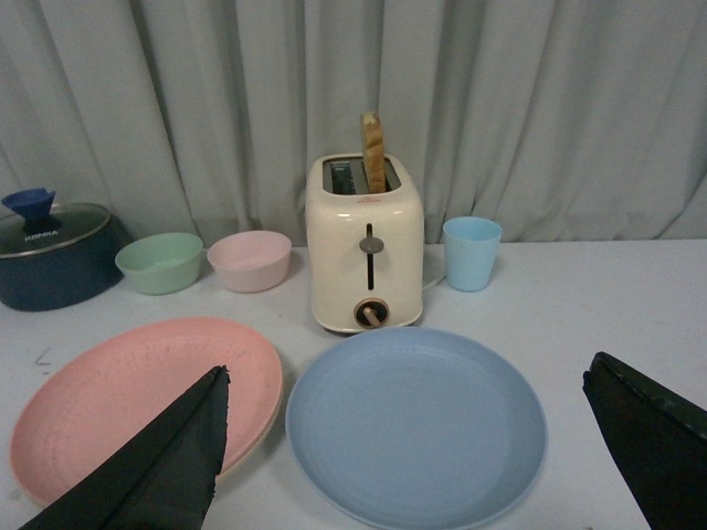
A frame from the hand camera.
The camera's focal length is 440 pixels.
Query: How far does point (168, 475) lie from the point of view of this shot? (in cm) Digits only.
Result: 7.3
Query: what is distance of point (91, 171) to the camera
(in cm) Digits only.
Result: 64.7
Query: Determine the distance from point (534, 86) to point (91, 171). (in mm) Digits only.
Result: 639
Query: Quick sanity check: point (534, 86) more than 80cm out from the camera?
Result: No
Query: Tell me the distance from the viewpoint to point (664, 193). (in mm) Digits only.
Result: 669
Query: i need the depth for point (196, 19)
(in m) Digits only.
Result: 0.522
